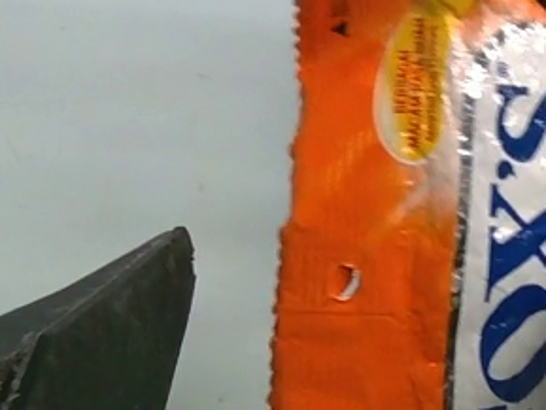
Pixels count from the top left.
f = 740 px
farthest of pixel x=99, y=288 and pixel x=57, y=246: pixel x=57, y=246
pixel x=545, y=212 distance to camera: 129 millimetres
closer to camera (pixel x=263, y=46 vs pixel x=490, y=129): pixel x=490, y=129
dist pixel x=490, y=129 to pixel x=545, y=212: 20 millimetres
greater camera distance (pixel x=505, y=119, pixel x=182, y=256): pixel x=182, y=256
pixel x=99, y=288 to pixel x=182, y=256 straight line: 36 millimetres
